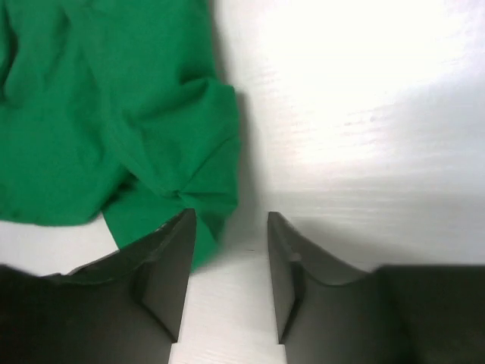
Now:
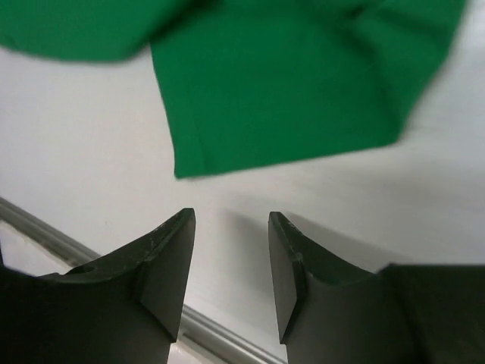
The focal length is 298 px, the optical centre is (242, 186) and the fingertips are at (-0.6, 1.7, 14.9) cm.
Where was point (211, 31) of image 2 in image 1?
[133, 202]
